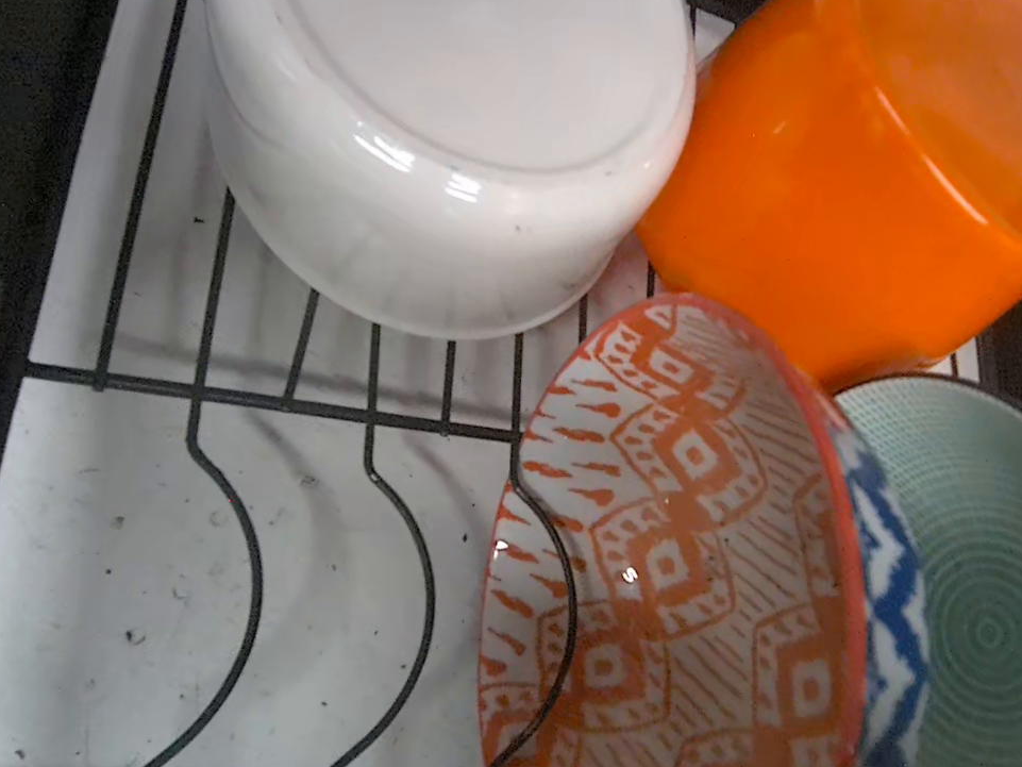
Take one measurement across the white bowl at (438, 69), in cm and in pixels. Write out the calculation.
True size: about 9.8 cm
Edge pixels: (217, 77), (693, 77)
Size in the image = 693 - 217 = 476 px
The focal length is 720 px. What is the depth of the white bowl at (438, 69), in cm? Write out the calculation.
Depth = focal length * true size / size in the image = 720 * 9.8 / 476 = 14.8 cm
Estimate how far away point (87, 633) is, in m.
0.155
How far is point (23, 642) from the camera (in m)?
0.150
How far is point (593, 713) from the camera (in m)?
0.163
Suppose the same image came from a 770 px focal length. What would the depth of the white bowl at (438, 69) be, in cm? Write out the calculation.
Depth = focal length * true size / size in the image = 770 * 9.8 / 476 = 15.9 cm
